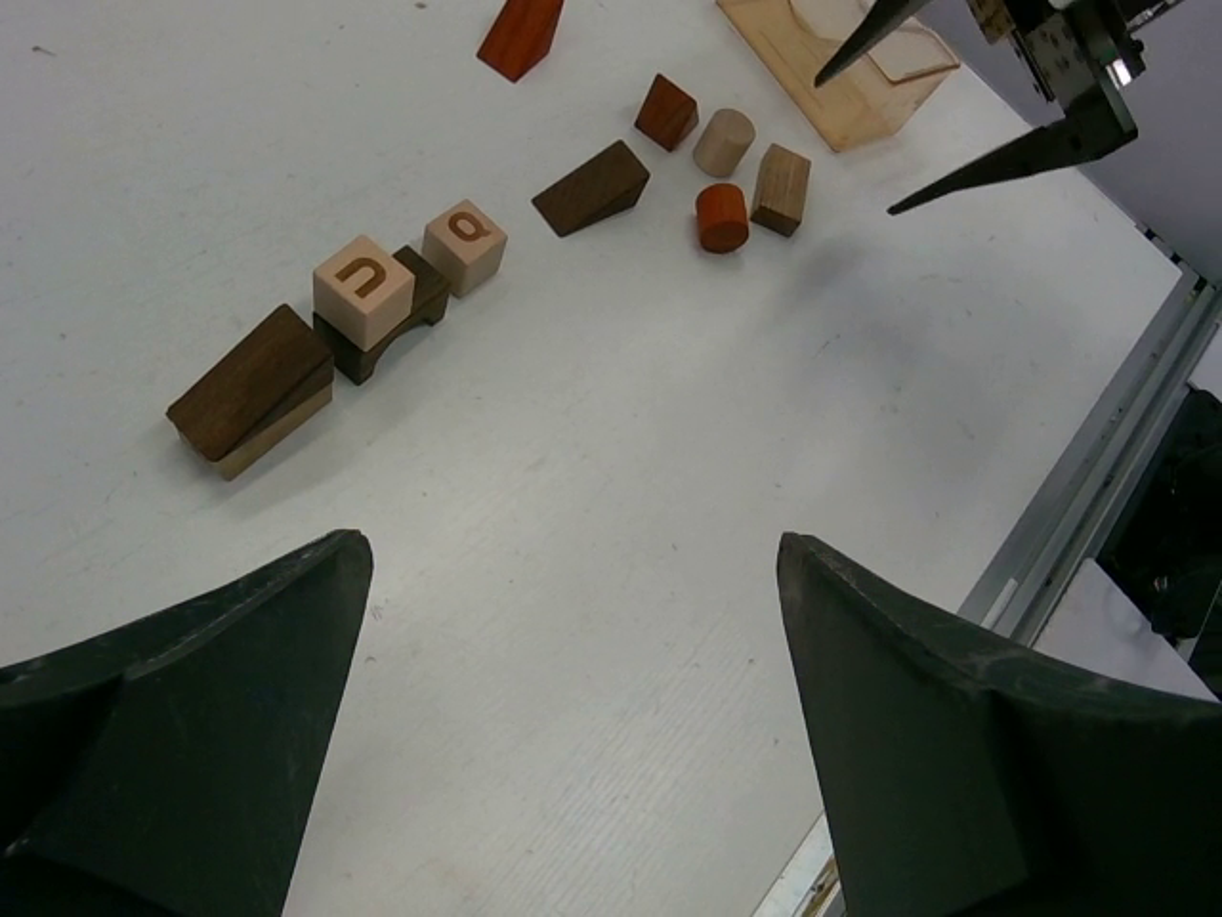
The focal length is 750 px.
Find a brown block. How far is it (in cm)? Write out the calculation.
Pixel: (600, 190)
Edge pixels: (549, 225), (641, 162)
Apparent span = sqrt((641 - 549)^2 + (225 - 162)^2) = 112 px
True span: about 6.5 cm
Depth = focal length * true span / apparent span = 750 * 6.5 / 112 = 43.5 cm
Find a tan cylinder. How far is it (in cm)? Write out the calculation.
Pixel: (728, 138)
Edge pixels: (705, 169), (742, 114)
Apparent span = sqrt((742 - 705)^2 + (169 - 114)^2) = 66 px
True span: about 3.9 cm
Depth = focal length * true span / apparent span = 750 * 3.9 / 66 = 44.3 cm
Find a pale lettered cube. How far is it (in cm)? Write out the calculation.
Pixel: (363, 287)
Edge pixels: (329, 259), (395, 325)
Apparent span = sqrt((395 - 329)^2 + (325 - 259)^2) = 93 px
True span: about 3.8 cm
Depth = focal length * true span / apparent span = 750 * 3.8 / 93 = 30.6 cm
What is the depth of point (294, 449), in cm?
33.3
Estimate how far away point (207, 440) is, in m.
0.29
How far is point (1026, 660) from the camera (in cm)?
8.5
